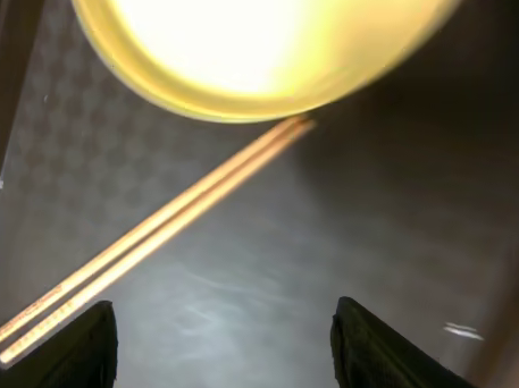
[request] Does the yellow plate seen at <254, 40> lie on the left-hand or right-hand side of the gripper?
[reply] Right
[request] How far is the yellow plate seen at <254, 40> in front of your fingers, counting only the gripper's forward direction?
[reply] 0.122 meters
